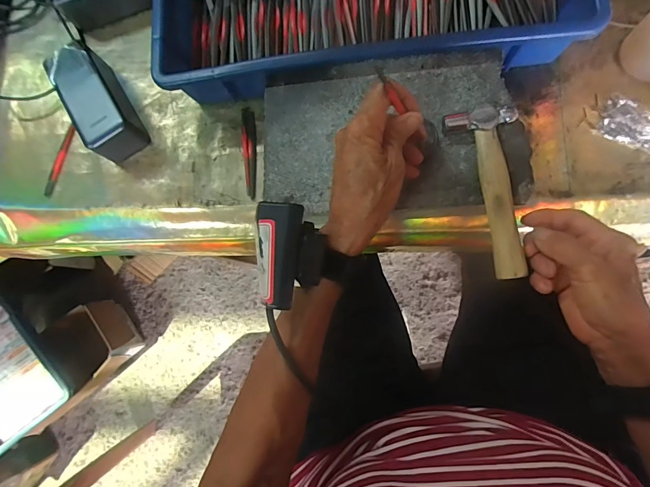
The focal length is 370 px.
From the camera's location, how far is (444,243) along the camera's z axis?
42.1 cm

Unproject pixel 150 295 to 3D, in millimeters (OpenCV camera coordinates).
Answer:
(-457, 137, 975)

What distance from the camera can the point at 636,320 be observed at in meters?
0.261

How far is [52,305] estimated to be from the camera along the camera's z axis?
0.991 metres

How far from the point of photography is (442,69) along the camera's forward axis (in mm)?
354

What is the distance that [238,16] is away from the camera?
1.338ft

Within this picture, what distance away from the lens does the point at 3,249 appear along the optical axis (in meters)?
0.466

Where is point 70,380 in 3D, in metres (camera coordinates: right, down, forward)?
(-0.536, 0.288, 0.782)

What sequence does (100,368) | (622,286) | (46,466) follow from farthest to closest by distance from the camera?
(46,466)
(100,368)
(622,286)

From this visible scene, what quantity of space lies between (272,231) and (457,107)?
223 mm

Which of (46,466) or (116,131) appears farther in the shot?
(46,466)

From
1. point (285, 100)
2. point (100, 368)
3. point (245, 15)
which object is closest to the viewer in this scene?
point (285, 100)

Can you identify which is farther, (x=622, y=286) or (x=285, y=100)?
(x=285, y=100)

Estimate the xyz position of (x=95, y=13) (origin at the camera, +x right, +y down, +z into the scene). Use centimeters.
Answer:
(-27.5, -27.6, 44.2)

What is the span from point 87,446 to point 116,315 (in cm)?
36.1

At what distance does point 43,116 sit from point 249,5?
29.0 centimetres

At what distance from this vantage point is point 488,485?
26.0 cm

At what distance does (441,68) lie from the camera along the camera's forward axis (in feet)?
1.163

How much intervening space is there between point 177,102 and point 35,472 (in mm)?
982

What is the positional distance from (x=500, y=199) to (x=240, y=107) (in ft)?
0.984

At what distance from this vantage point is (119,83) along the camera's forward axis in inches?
17.97

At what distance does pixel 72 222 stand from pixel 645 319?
565mm

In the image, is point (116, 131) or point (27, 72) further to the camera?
point (27, 72)
